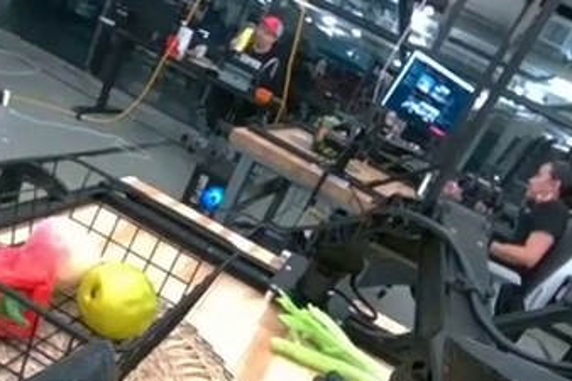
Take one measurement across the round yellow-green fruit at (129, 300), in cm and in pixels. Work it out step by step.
Physical size ~ 7.5 cm
Edges: (78, 300), (158, 300)
Size in pixels = 158 - 78 = 80 px
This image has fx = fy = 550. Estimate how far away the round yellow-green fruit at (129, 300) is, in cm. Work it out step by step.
Depth = focal length * physical size / size in pixels = 550 * 7.5 / 80 = 51.6 cm
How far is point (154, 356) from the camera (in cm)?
55.6
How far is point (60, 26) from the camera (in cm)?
460.3
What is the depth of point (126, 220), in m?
0.840
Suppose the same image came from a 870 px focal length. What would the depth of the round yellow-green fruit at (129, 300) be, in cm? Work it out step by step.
Depth = focal length * physical size / size in pixels = 870 * 7.5 / 80 = 81.6 cm
